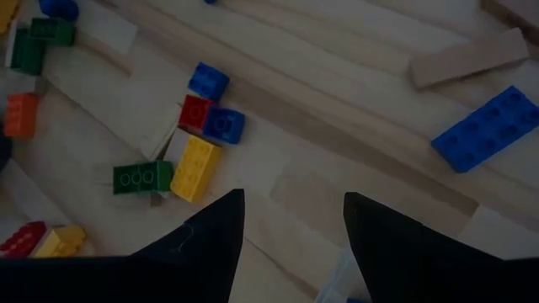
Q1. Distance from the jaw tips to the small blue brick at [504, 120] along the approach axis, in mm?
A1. ~93 mm

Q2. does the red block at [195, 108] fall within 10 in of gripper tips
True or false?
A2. True

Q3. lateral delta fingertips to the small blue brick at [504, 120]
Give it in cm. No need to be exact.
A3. Right 16 cm

